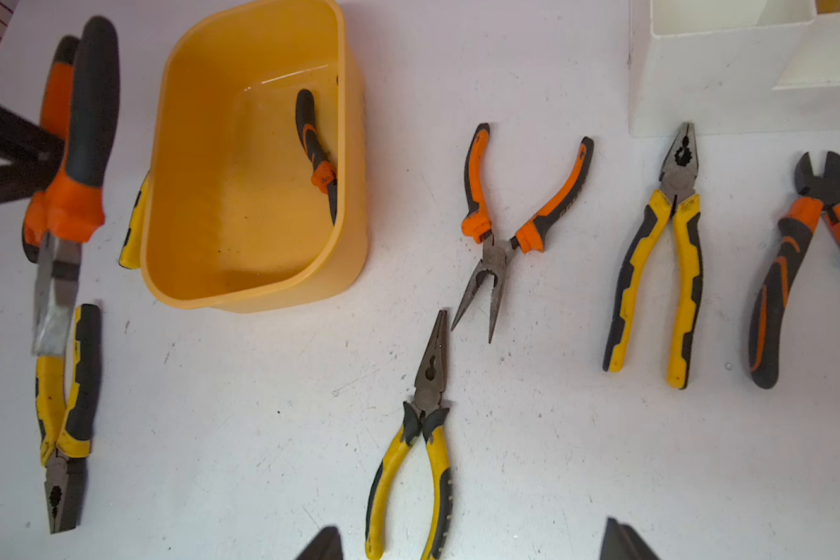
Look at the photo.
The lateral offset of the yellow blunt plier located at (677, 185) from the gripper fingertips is 5.4 inches to the right.
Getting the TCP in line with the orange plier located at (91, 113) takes 7.8 inches to the left and 2.9 inches up.
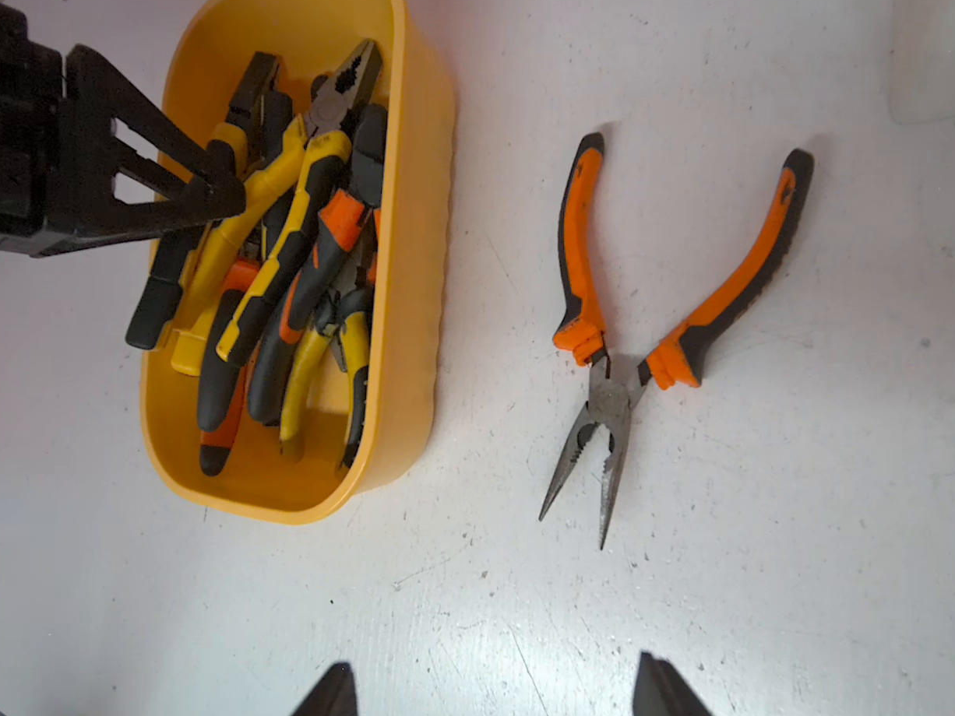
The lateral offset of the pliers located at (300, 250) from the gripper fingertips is 4.2 inches to the left.
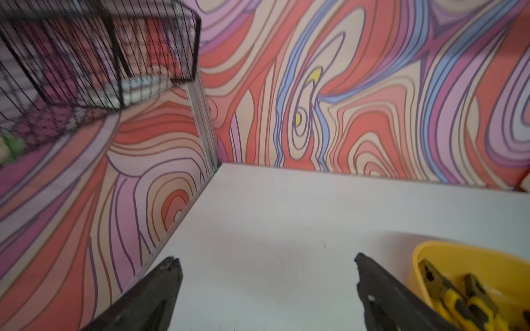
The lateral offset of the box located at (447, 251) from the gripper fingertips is 10.5 inches to the right.
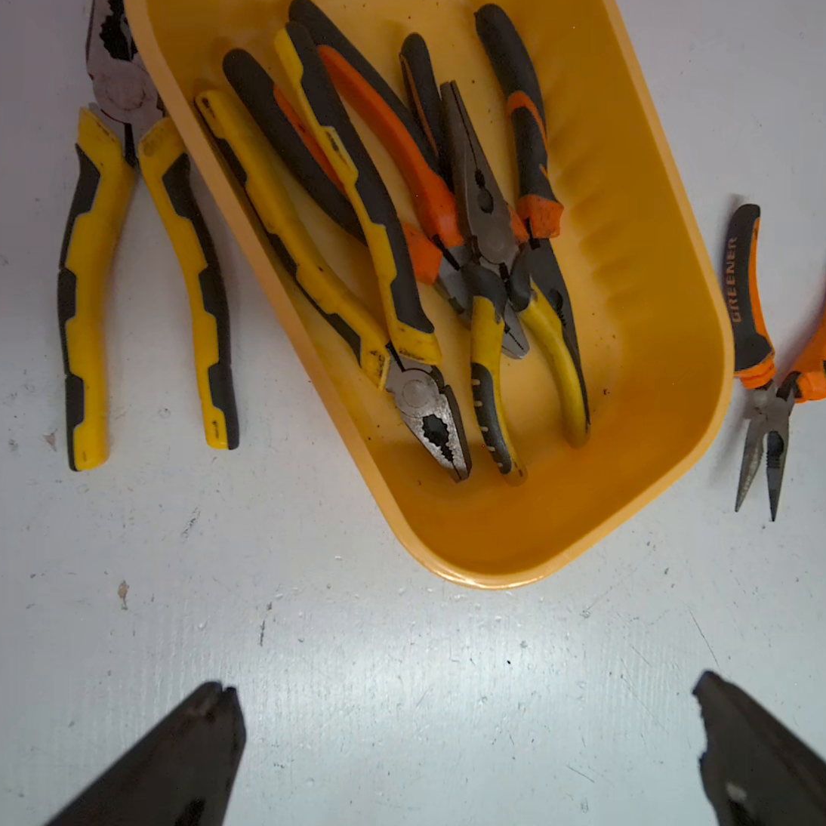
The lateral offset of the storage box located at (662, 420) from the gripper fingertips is 3.8 inches to the right.
